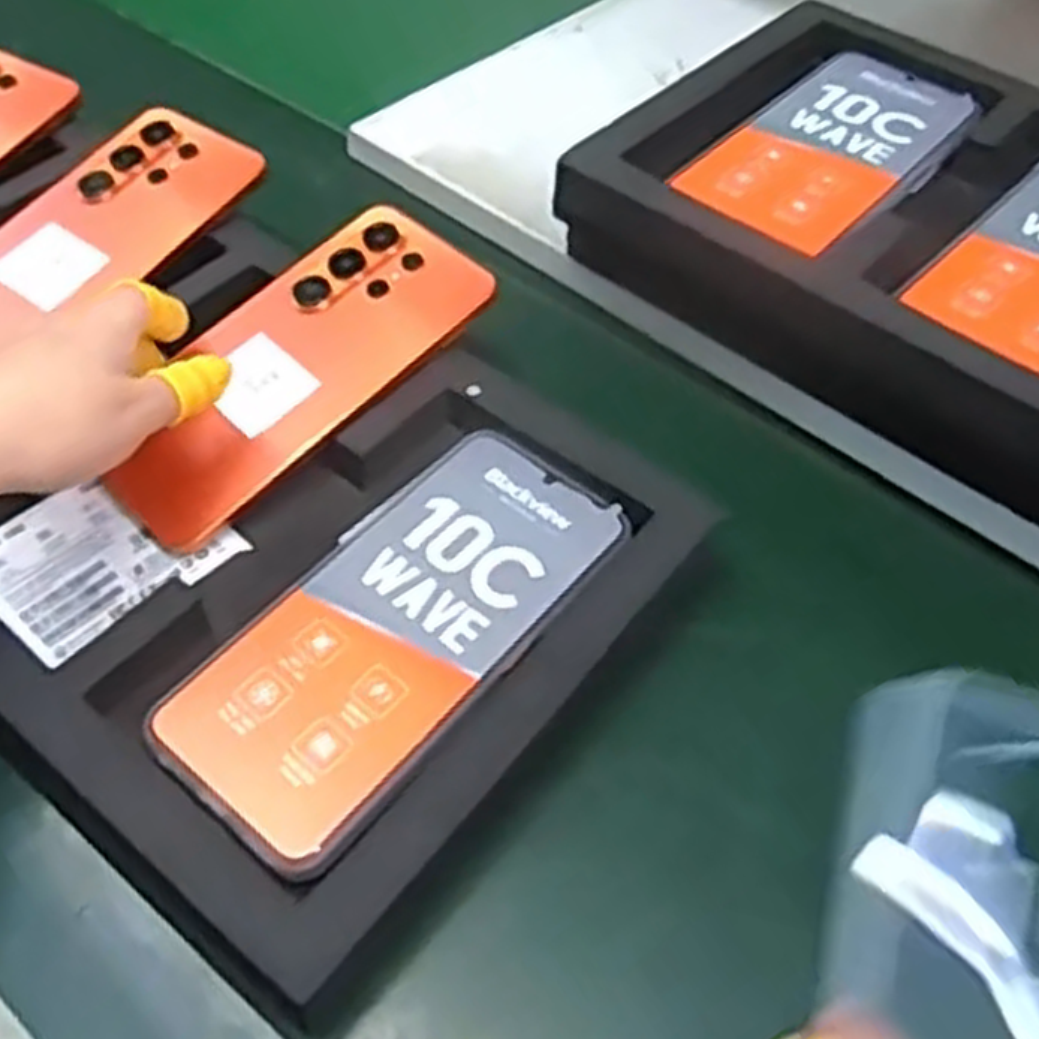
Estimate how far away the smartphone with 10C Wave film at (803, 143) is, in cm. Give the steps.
Edges: (669, 185), (974, 102)
Physical size ~ 14.5 cm
Apparent size = sqrt((974 - 669)**2 + (185 - 102)**2) = 316 px
Focal length ~ 1150 px
Distance = focal length * physical size / apparent size = 1150 * 14.5 / 316 = 52.8 cm
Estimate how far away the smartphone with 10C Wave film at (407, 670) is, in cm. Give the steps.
Edges: (547, 464), (216, 810)
Physical size ~ 16.7 cm
Apparent size = sqrt((547 - 216)**2 + (810 - 464)**2) = 479 px
Distance = focal length * physical size / apparent size = 1150 * 16.7 / 479 = 40.1 cm
